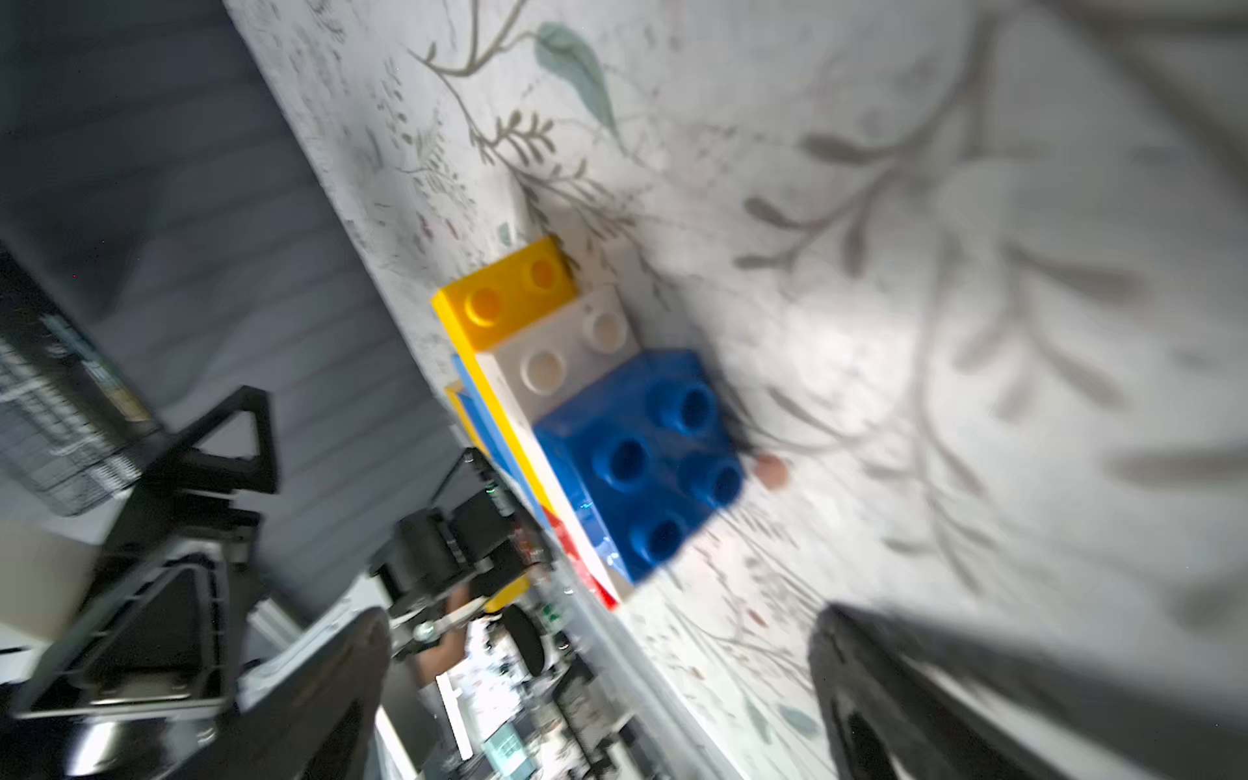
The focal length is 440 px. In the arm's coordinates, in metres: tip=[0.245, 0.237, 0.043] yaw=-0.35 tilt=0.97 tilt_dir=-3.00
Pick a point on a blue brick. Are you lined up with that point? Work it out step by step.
Blue brick: pixel (634, 442)
Going straight down, the gripper lands at: (731, 519)
Gap right in the picture ≈ -0.015 m
Gap up in the picture ≈ 0.037 m
Picture right, in the arm's axes = (cos(yaw), sin(yaw)) = (cos(-0.35), sin(-0.35)) = (0.939, -0.343)
Picture up, in the arm's axes = (-sin(yaw), cos(yaw)) = (0.343, 0.939)
Move = gap right · picture right + gap up · picture up = -0.015 · (0.939, -0.343) + 0.037 · (0.343, 0.939) = (-0.001, 0.040) m
Goal = tip + move = (0.245, 0.237) + (-0.001, 0.040) = (0.244, 0.277) m
Distance to move = √((-0.001)² + 0.040²) = 0.040 m
Lined up (within 0.02 m)? 0.040 ≥ 0.02, so no
